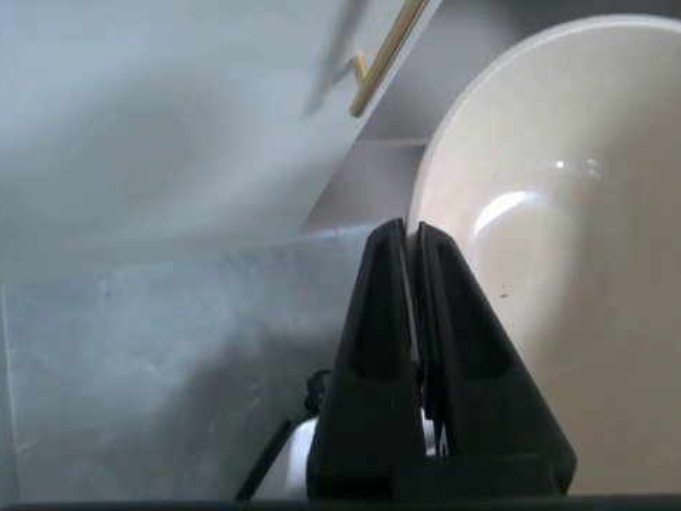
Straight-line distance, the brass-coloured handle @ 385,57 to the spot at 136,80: 15.8 cm.
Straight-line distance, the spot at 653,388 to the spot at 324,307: 73.8 cm.
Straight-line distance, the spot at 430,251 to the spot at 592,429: 10.4 cm.
